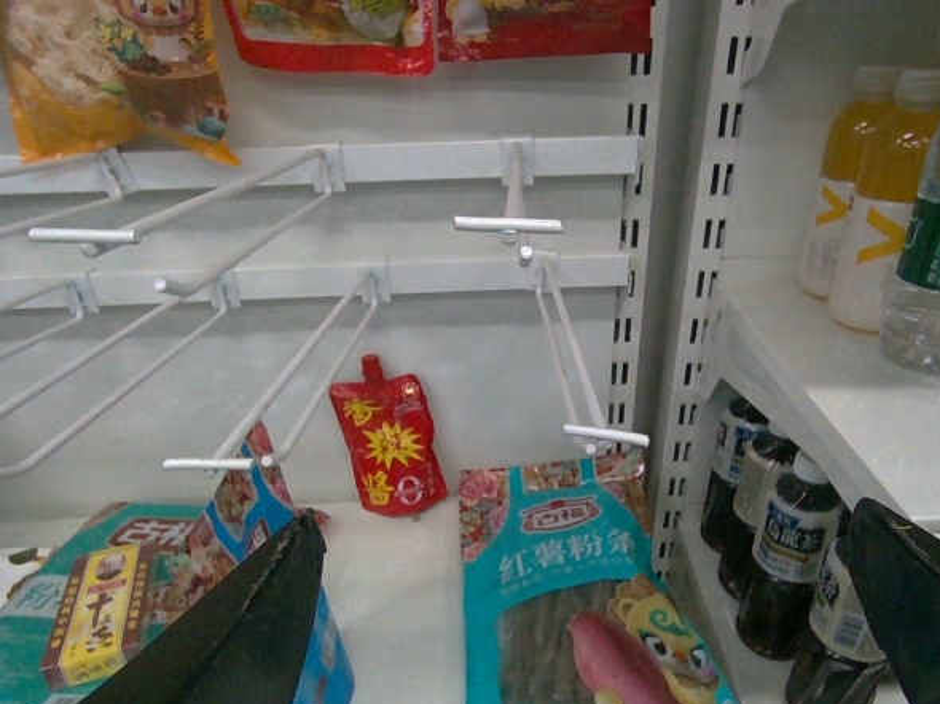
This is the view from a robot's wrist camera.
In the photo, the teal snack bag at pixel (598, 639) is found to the right of the gripper.
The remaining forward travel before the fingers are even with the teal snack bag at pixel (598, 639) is 9.6 in.
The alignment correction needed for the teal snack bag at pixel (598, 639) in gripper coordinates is 1.9 in to the right and 12.9 in down.
